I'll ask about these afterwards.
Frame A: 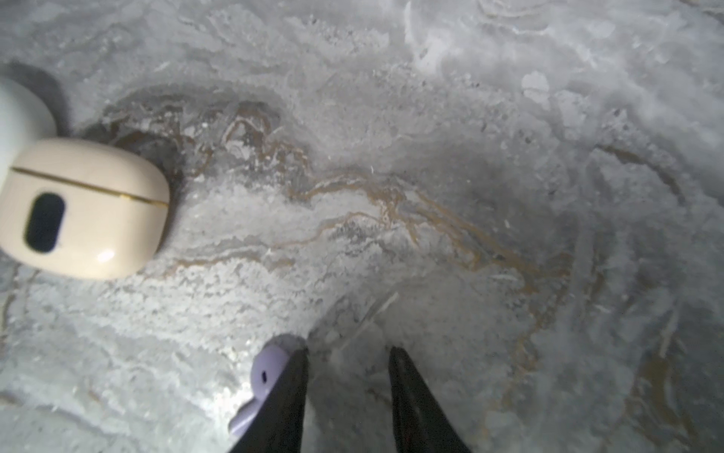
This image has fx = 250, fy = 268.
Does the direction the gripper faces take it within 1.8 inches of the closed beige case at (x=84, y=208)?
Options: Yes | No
No
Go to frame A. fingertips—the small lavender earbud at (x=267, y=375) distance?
1.2 inches.
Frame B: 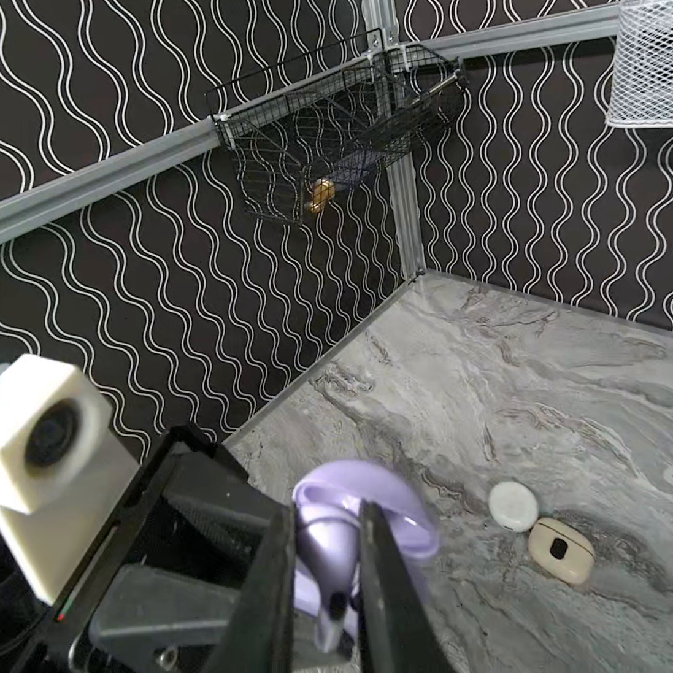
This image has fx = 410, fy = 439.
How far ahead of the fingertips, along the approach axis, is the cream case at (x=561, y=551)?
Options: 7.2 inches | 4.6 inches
7.2 inches
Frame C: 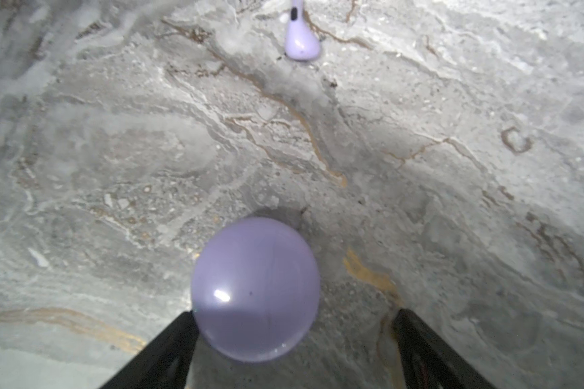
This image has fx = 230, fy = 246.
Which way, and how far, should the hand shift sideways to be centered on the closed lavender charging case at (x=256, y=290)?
0.5 inches left.
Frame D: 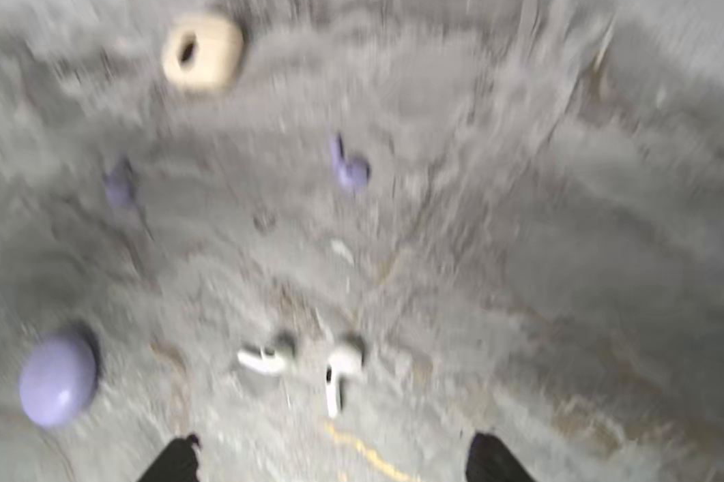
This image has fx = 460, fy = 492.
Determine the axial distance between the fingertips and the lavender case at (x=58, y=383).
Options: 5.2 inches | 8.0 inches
5.2 inches
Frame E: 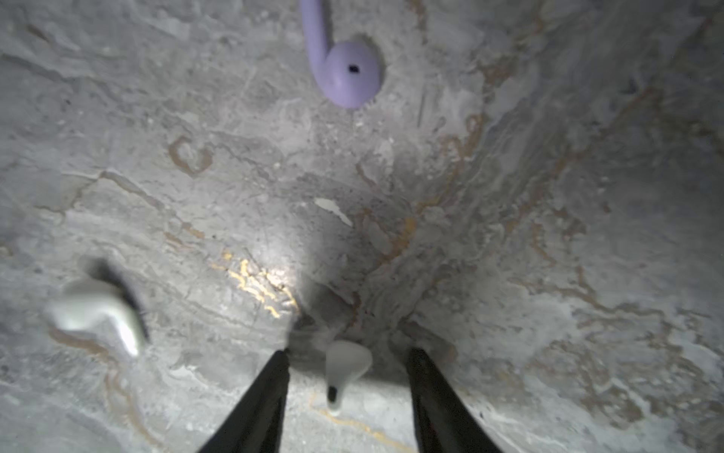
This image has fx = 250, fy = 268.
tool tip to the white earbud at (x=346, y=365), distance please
0.1 inches.
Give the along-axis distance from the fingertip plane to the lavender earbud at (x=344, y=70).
0.5 inches.
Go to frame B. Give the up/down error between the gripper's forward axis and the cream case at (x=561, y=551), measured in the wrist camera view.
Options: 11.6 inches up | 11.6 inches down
11.6 inches down
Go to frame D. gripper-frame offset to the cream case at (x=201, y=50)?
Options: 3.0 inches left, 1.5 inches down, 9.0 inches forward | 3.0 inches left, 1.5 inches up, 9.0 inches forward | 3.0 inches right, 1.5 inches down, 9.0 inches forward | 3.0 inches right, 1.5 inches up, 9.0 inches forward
3.0 inches left, 1.5 inches up, 9.0 inches forward
